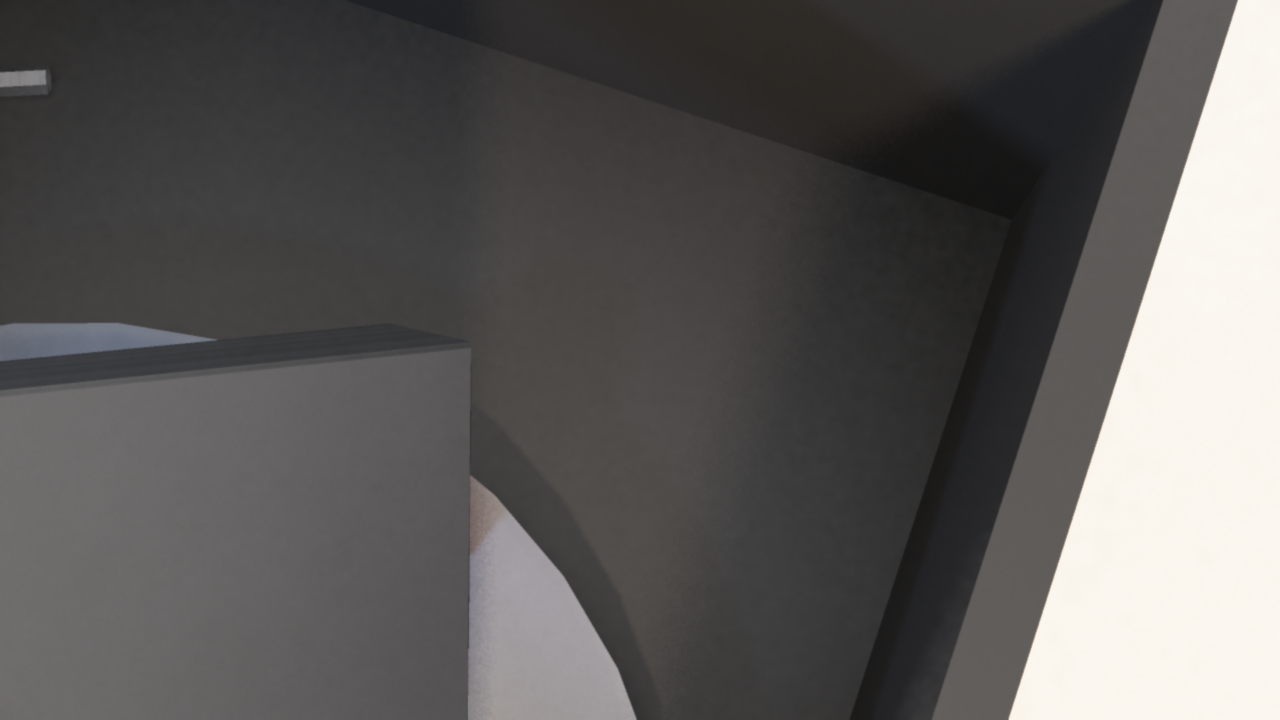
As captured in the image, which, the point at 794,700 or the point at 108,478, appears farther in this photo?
the point at 794,700

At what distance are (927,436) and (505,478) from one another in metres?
0.09

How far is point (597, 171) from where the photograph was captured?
75.0cm

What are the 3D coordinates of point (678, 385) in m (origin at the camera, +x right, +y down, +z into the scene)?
(0.008, 0.005, 0.744)

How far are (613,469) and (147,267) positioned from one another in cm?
10.7

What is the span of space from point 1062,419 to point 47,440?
149 mm

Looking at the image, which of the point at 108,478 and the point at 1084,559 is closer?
the point at 108,478

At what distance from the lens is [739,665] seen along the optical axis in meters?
0.74

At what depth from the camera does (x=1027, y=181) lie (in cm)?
70.7

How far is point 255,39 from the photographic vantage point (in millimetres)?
753

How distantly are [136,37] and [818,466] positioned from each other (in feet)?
0.56

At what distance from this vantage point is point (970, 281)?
74.7 cm

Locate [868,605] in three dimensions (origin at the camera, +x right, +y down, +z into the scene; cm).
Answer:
(4.8, 5.1, 73.8)

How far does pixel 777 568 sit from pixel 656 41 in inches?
4.65

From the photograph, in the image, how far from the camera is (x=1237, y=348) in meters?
0.75

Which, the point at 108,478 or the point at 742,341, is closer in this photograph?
the point at 108,478

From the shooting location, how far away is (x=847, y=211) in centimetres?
74.9

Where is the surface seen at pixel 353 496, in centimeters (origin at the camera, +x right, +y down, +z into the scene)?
(-4.4, 2.1, 55.0)

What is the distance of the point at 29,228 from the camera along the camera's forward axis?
748mm

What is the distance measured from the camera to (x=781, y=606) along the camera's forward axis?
73.8 centimetres

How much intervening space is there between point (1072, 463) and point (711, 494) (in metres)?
0.22
